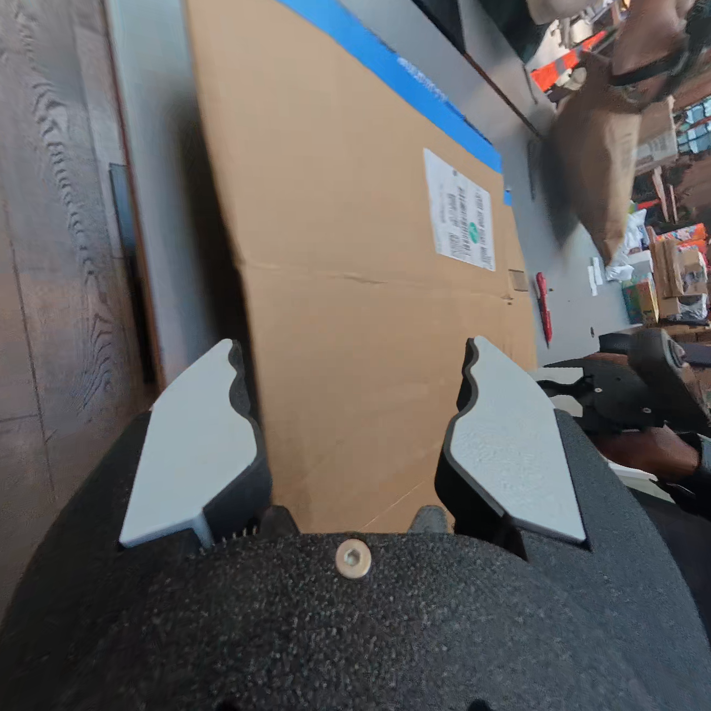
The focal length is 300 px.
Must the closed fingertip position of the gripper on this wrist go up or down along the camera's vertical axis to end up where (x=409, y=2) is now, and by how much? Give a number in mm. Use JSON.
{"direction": "up", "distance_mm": 492}

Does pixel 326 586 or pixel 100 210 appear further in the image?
pixel 100 210

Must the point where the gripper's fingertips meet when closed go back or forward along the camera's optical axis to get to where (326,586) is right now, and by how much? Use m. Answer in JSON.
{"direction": "back", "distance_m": 0.097}

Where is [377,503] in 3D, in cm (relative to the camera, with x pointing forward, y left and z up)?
(22.8, -1.7, -11.3)

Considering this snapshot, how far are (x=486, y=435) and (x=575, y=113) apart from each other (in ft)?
2.855

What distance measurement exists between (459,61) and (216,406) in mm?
702

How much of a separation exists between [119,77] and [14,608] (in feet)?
0.891

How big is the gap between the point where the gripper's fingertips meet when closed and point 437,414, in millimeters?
187

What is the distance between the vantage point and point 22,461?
2.027 ft

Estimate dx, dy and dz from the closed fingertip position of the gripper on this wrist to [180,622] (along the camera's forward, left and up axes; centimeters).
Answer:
(-10.1, 2.4, -4.8)

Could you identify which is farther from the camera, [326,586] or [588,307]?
[588,307]

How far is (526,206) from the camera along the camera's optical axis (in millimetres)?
654

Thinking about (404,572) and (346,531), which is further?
(346,531)

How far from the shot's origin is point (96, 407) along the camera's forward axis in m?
0.700

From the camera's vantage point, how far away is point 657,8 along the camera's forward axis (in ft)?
1.448

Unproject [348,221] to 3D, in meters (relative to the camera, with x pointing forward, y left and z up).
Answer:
(0.222, 0.005, 0.100)

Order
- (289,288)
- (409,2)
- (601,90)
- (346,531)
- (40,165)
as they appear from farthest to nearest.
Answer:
(40,165)
(601,90)
(409,2)
(346,531)
(289,288)

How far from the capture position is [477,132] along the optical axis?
0.406 metres

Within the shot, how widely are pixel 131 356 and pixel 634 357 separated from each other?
3.104 feet

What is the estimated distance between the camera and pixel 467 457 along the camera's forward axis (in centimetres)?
7.1

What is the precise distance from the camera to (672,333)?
337.7 centimetres

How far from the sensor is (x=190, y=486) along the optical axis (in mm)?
65

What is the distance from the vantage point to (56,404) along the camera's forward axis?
65.8 cm

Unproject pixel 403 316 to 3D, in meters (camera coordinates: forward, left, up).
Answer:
(0.262, -0.042, 0.034)

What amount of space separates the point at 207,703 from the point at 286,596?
1.3 cm

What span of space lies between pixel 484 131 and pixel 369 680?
28.46 inches

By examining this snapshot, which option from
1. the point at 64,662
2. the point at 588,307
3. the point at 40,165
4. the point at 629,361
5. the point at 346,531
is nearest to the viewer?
the point at 64,662
